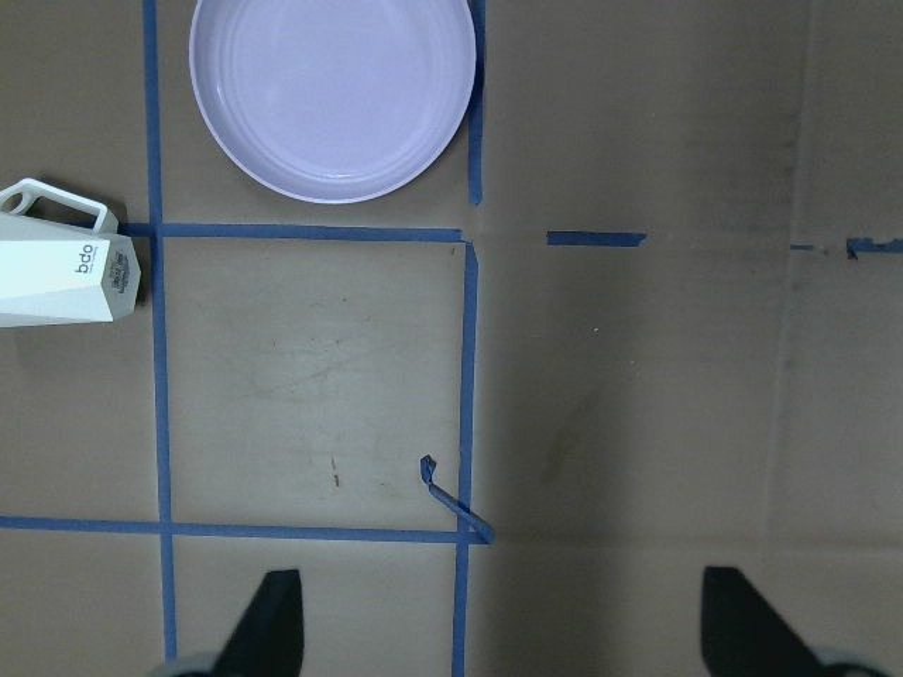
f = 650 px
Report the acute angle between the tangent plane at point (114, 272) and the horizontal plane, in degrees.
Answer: roughly 89°
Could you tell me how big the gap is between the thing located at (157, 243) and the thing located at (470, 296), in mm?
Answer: roughly 230 mm
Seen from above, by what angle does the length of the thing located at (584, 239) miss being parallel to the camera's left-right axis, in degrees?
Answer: roughly 0°
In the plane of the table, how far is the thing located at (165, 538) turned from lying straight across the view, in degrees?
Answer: roughly 89°
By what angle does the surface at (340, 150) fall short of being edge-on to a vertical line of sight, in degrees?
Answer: roughly 87°
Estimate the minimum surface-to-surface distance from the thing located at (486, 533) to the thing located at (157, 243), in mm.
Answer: roughly 202 mm
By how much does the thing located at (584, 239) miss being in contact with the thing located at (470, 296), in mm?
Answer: roughly 55 mm
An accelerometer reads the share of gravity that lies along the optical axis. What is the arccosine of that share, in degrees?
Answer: roughly 8°
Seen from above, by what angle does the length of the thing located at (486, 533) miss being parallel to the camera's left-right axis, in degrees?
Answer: roughly 50°
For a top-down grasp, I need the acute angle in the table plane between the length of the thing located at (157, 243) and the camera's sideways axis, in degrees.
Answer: roughly 88°
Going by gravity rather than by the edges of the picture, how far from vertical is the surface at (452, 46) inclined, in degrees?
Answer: roughly 64°
